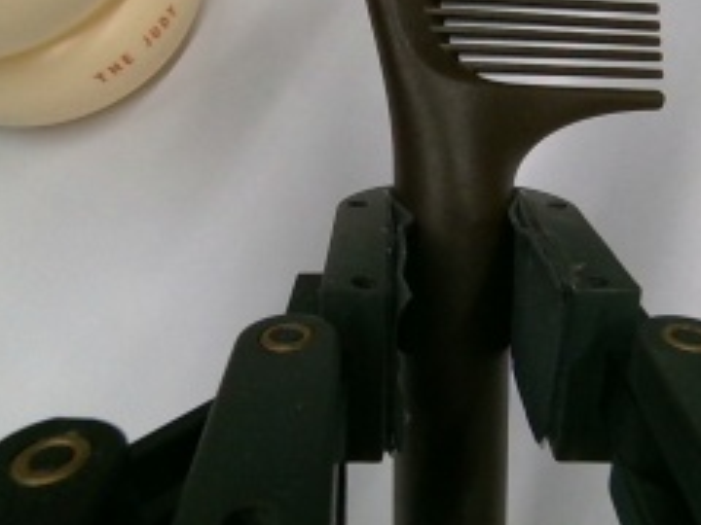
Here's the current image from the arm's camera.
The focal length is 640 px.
Identify the one closer to the camera: pixel x=696, y=249 or pixel x=89, y=261. -> Looks like pixel x=696, y=249.
How far is pixel x=597, y=208 from where the picture was taken? Report lengths in cm. -> It's roughly 17.2 cm from the lens.
What's the as-the-crow-flies distance from pixel x=369, y=290 to pixel x=696, y=249? Report lengths in cm. -> I get 12.7 cm.
How far from the camera would you say pixel x=240, y=465 is? Report lengths in cm. -> Its depth is about 5.6 cm.
How far into the scene is pixel x=632, y=33, counting from the camera? Report lengths in cm. -> Estimated at 9.2 cm.
What's the camera's distance to pixel x=240, y=71? Report lengths in cm. -> About 20.3 cm.
Need depth of pixel x=369, y=290 from the camera. Report lengths in cm. -> It's about 7.7 cm away.
